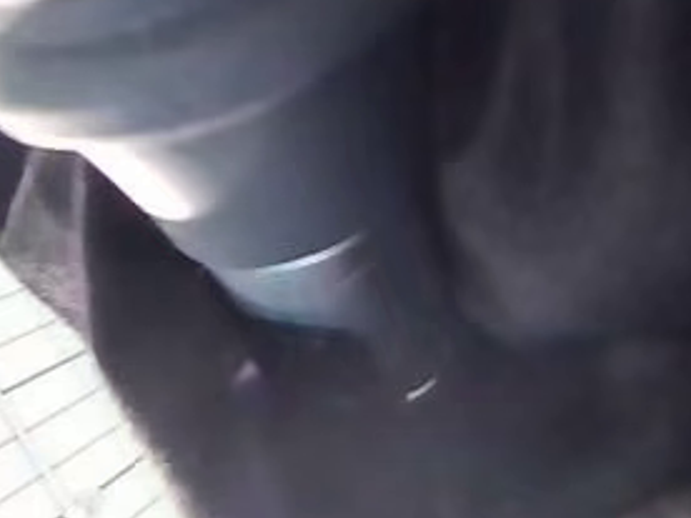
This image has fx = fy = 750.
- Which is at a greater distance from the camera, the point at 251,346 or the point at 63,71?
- the point at 251,346
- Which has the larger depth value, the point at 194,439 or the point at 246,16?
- the point at 194,439
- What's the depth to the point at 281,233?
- about 71 millimetres
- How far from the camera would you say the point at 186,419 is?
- about 89 millimetres
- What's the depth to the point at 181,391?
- about 89 millimetres
